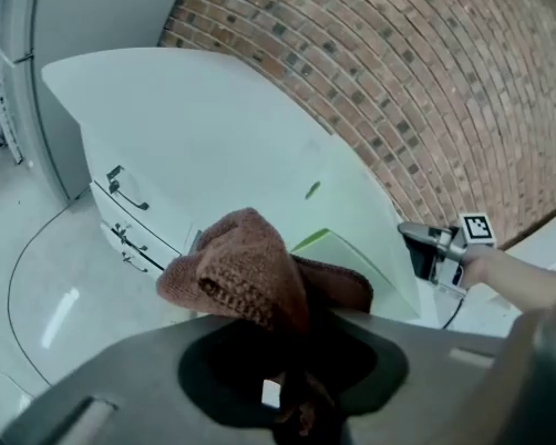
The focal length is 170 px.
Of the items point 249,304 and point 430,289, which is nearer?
point 249,304

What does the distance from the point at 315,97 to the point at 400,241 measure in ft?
1.83

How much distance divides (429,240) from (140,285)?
0.94m

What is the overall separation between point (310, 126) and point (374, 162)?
31.3cm

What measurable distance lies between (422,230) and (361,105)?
491mm

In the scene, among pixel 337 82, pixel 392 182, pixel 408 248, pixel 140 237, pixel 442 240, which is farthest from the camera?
pixel 392 182

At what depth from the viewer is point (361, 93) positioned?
0.46 metres

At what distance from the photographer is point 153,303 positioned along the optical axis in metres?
0.56

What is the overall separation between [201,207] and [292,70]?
57.0 cm

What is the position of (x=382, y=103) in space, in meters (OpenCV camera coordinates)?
(0.364, -0.427, 0.455)

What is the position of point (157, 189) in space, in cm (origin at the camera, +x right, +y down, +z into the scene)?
(-20.4, -5.5, 25.1)

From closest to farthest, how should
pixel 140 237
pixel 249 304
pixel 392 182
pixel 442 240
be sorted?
pixel 249 304 < pixel 442 240 < pixel 140 237 < pixel 392 182

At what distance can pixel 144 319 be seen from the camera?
0.53 metres

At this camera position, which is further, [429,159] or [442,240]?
[429,159]

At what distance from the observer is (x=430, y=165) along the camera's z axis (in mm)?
528

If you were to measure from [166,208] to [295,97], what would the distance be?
1.868ft

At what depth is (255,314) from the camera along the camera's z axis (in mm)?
67

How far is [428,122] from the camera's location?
430 mm

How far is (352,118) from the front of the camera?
52.8 cm

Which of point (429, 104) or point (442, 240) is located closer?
point (442, 240)

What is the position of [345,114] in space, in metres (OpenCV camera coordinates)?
(0.241, -0.401, 0.526)

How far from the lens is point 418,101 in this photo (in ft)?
1.31

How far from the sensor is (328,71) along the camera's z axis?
0.44 metres
